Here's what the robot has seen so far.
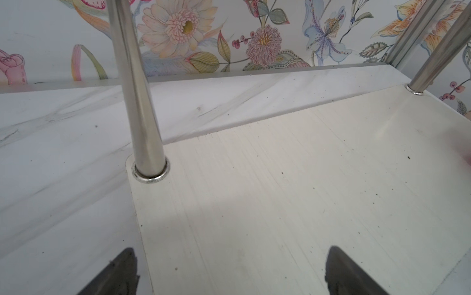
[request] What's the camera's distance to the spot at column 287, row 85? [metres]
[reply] 0.447 m.
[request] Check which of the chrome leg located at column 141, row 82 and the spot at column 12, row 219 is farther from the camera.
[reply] The spot at column 12, row 219.
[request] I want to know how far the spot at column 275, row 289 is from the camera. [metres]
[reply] 0.153 m.
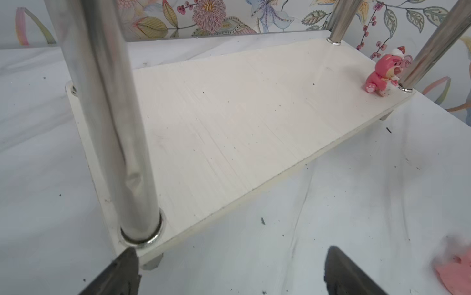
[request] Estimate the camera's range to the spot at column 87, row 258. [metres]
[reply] 0.193 m.
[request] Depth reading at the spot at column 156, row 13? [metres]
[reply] 0.454 m.
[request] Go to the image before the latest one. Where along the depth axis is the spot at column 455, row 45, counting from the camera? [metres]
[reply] 0.325 m.
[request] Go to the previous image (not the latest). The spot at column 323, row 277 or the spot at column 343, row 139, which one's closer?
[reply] The spot at column 323, row 277.
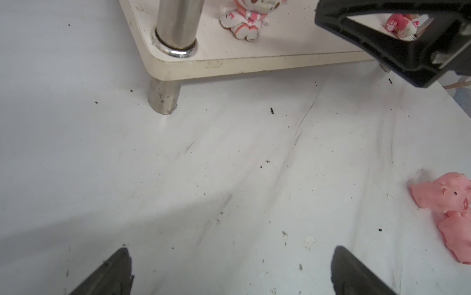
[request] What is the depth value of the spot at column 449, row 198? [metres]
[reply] 0.248 m.
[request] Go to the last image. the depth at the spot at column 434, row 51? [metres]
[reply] 0.119 m.
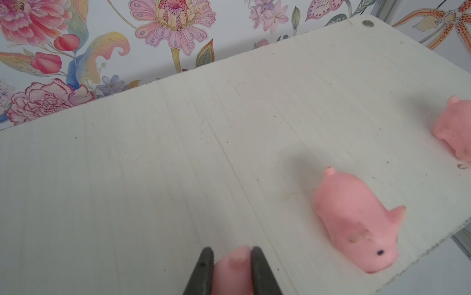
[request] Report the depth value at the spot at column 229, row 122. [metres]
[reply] 0.171 m.
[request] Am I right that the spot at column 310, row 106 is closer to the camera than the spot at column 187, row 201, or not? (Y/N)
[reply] N.
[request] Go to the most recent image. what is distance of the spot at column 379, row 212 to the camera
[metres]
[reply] 0.109 m.
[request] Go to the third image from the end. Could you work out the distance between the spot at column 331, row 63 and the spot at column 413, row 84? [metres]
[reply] 0.138 m.
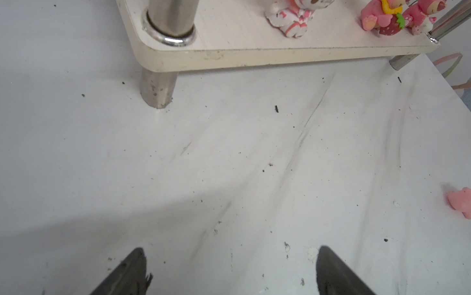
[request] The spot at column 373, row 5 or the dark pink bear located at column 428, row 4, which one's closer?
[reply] The spot at column 373, row 5.
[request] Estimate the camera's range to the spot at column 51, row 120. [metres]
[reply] 0.138 m.
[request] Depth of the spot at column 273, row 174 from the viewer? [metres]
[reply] 0.195 m.
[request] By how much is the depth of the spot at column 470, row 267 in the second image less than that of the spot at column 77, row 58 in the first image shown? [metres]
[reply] 0.107 m.
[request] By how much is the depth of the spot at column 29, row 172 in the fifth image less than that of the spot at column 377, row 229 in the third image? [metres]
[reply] 0.109 m.
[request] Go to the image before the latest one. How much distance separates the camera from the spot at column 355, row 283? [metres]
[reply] 0.115 m.
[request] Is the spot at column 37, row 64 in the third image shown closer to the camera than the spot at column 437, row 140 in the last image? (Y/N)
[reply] Y.
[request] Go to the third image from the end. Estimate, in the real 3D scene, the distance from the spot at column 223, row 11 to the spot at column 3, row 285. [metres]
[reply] 0.212 m.
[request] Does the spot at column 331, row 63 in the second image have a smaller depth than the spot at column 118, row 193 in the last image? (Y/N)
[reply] N.
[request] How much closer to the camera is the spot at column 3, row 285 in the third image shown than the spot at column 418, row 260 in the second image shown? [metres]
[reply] 0.150 m.
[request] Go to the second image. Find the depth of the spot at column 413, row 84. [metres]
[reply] 0.371 m.
